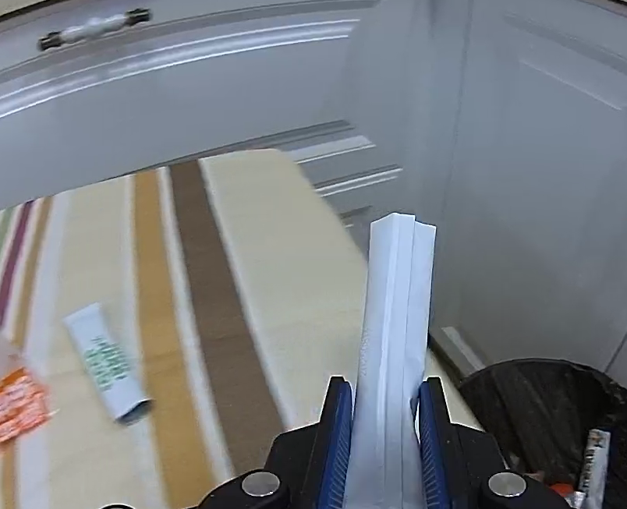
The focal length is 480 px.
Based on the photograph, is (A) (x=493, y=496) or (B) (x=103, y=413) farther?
(B) (x=103, y=413)

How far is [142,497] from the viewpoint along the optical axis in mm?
178

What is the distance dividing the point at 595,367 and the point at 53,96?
0.685 meters

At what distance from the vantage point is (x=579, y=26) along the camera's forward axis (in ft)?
1.245

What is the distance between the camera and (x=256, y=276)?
0.285m

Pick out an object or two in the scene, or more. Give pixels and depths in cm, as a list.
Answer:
- white cabinet doors (581, 122): 41.8 cm
- black bag (550, 395): 48.6 cm
- folded plain white packet (393, 348): 12.7 cm

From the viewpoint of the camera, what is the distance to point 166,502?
176 millimetres

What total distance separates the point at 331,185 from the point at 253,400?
495 mm

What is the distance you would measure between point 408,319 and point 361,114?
0.541 metres

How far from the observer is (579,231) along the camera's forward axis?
46.3 cm

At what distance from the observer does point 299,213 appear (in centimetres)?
33.6

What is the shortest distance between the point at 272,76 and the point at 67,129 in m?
0.244

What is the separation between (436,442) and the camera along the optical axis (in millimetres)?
92

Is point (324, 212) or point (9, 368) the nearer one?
point (9, 368)

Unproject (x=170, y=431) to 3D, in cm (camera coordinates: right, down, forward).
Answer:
(-6.8, 7.9, 20.4)

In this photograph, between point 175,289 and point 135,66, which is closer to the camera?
point 175,289

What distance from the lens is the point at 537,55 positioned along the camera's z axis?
445mm

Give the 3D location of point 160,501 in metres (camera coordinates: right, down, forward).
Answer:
(-0.068, 0.101, 0.176)
